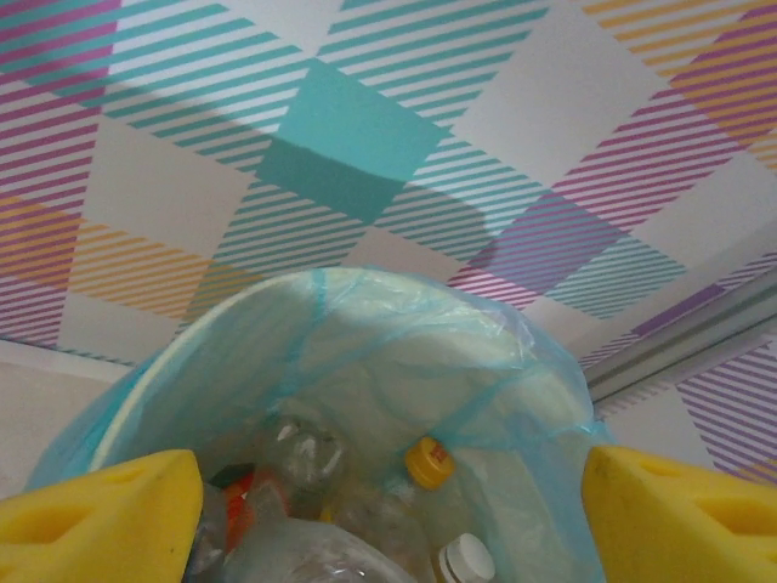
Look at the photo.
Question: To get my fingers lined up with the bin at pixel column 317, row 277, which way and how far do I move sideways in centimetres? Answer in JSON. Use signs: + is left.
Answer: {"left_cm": 3}

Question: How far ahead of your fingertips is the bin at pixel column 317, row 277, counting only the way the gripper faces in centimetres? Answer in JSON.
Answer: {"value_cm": 13}

